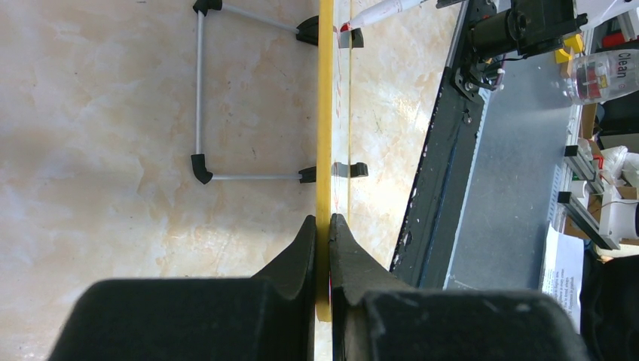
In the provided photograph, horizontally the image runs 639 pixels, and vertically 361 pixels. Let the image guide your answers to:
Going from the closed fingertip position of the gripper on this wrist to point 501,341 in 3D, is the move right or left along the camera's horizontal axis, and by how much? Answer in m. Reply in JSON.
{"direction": "right", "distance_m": 0.016}

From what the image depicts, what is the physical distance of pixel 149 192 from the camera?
0.823ft

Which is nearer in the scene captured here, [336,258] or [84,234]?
[336,258]

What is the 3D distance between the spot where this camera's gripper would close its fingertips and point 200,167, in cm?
16.4

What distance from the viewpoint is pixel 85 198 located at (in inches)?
8.91

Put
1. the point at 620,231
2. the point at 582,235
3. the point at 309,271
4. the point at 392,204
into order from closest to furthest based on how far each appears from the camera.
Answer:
the point at 309,271 → the point at 392,204 → the point at 582,235 → the point at 620,231

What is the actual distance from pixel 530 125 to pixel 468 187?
0.938 feet

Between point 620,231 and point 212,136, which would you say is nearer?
point 212,136

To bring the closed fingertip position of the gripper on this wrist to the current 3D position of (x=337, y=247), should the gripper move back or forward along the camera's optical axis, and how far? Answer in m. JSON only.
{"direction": "back", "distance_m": 0.048}

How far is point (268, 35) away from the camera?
313 mm

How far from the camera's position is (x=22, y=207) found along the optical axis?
206mm

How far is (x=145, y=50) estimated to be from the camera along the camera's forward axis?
24.9cm

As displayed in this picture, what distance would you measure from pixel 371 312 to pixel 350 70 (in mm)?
373

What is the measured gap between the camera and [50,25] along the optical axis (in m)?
0.215

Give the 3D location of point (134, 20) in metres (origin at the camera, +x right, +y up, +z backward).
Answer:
(-0.144, 0.121, -0.244)

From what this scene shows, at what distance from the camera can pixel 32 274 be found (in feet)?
0.687

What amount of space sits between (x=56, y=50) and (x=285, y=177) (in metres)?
0.196

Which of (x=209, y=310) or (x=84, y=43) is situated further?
(x=84, y=43)

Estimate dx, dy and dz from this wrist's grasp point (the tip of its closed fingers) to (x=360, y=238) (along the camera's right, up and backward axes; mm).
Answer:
(43, -50, -240)

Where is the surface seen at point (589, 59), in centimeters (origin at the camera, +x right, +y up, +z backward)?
(64.7, 29.8, -78.6)

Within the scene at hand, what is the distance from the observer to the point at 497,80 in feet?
1.889

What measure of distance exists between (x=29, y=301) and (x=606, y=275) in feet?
4.043

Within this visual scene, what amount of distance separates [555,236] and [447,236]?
0.430 metres

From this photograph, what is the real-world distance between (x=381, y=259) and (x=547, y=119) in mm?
599

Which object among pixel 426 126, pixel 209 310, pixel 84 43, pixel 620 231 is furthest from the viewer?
pixel 620 231

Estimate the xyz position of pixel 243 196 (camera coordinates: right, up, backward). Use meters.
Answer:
(-0.074, -0.015, -0.298)

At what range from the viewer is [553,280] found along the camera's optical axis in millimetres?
718
